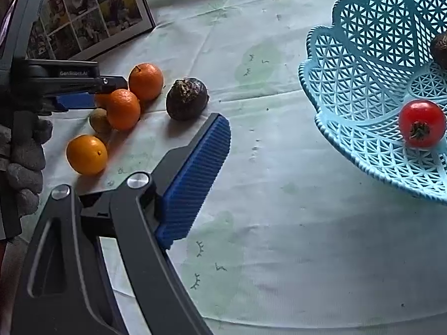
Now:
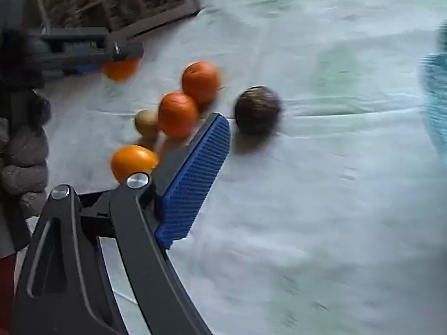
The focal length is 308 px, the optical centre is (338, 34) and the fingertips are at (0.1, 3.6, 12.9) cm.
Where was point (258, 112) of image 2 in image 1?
[184, 99]
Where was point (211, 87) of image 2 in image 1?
[155, 85]
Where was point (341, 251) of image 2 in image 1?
[245, 216]
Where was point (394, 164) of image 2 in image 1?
[298, 136]
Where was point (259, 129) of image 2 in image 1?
[188, 115]
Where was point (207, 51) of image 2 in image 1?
[157, 58]
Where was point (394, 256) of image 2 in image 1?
[293, 221]
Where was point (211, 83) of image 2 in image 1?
[155, 82]
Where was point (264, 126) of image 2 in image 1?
[191, 112]
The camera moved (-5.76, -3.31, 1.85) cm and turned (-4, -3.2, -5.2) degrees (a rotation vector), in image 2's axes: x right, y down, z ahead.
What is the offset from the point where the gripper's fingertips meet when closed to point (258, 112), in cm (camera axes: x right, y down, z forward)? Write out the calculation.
Match in image 1: (184, 99)
Lens distortion: too large to triangulate
Estimated depth ≈ 22.0 cm
Right of the camera ≈ -5.9 cm
Down from the camera ≈ 5.9 cm
From the fingertips = (right, down, depth) − fingertips = (-5.9, 5.9, 22.0) − (0.1, 3.6, 12.9) = (-6.0, 2.3, 9.1) cm
Between the fingers? no
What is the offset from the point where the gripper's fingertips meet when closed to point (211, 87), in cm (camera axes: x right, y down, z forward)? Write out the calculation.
Match in image 1: (155, 85)
Lens distortion: large, but it has little effect on this depth
With the camera's turn undone = (155, 85) rotated by (4, 3.2, 5.2) degrees = (176, 47)
Shift in y = 47 − 87 = -40 px
Pixels from centre = 47 − 34 = 13 px
Depth = (focal length × move down − pixels from centre × move ahead) ÷ shift = (308 × (-3.31) − 13 × 1.85) ÷ (-40) = (-1019.48 − 24.05) ÷ (-40) = -1043.53 ÷ (-40) = 26.1 cm
Right of the camera ≈ -11.5 cm
Down from the camera ≈ 4.8 cm
From the fingertips = (right, down, depth) − fingertips = (-11.5, 4.8, 26.1) − (0.1, 3.6, 12.9) = (-11.6, 1.2, 13.2) cm
Between the fingers? no
